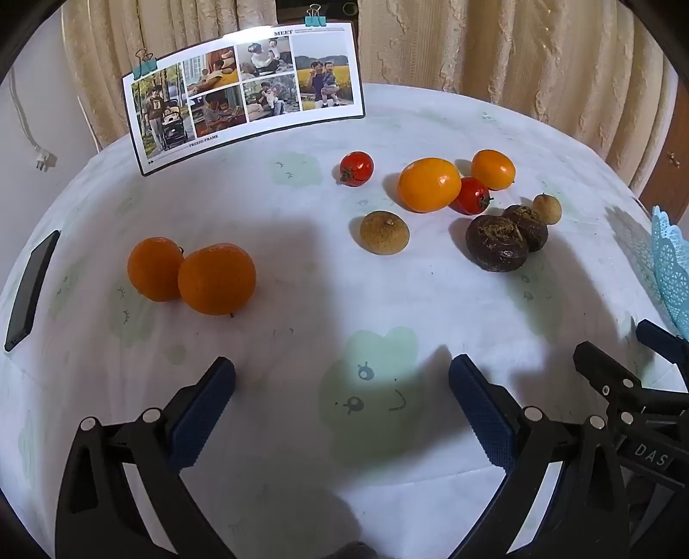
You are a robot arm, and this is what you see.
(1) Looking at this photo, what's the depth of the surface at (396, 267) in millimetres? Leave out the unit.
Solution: 149
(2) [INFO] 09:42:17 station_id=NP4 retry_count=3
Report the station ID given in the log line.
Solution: The station ID is NP4.
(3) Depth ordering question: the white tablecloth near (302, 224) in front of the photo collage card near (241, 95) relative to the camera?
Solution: yep
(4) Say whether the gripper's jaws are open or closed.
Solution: The gripper's jaws are open.
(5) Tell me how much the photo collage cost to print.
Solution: I can't tell the printing cost of the collage from the photo.
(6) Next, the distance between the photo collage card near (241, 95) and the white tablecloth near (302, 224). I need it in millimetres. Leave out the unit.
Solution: 212
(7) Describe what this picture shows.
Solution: A gripper reaches over a table with a white patterned cloth, where various round fruits and small tomatoes lie near a photo collage, a dark flat object and the edge of a light blue basket, with beige curtains behind.
